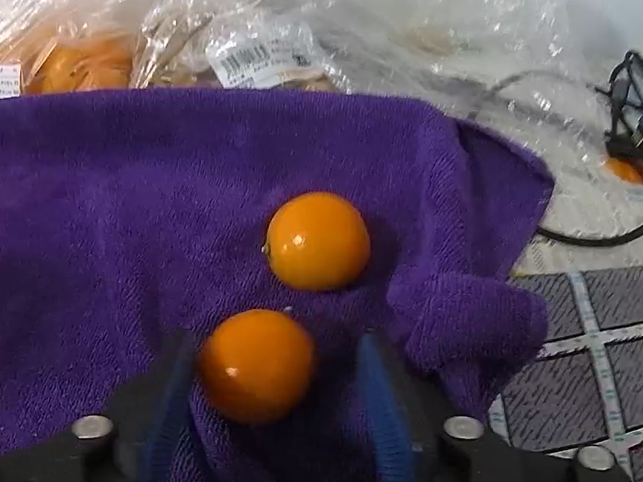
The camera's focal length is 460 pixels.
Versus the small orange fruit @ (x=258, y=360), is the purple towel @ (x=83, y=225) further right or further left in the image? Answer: left
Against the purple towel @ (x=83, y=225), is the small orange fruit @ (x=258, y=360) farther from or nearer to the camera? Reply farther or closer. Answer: closer
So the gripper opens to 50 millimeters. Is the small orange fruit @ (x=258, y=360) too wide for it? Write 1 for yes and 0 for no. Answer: 0
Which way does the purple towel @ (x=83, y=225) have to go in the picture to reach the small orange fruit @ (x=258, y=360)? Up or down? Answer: down
